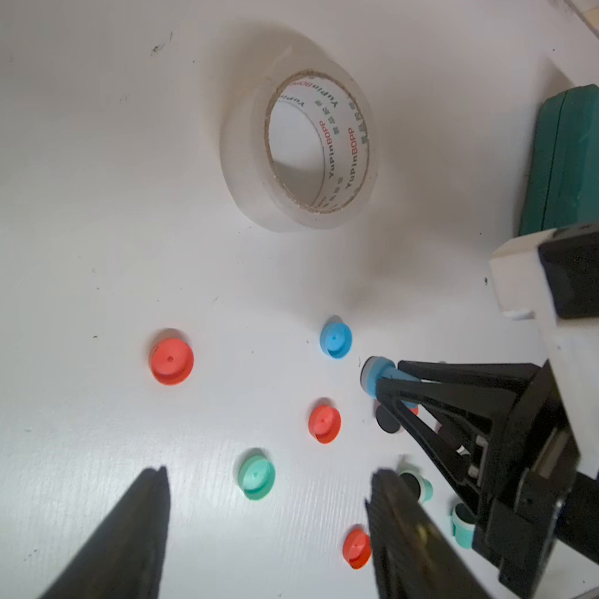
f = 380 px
In the robot's wrist image, does the tool tip move up or down to aim at the tape roll at (242, 167)?
=> I'd say up.
The tape roll at (242, 167) — how far ahead of the fingertips along the approach axis?
=> About 16.7 cm.
How far is the tape roll at (242, 167) laterally from where the fingertips are?
=> Maybe 1.6 cm left.
